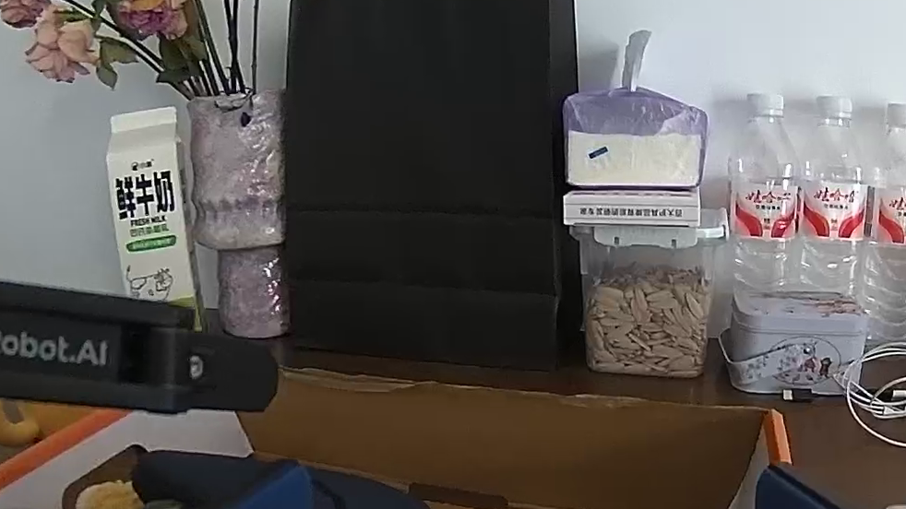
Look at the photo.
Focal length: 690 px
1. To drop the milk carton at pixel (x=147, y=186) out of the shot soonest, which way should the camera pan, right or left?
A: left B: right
B: right
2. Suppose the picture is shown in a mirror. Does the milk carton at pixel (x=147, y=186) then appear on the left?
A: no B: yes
A: no
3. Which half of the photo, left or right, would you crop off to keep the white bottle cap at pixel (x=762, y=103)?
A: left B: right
A: left
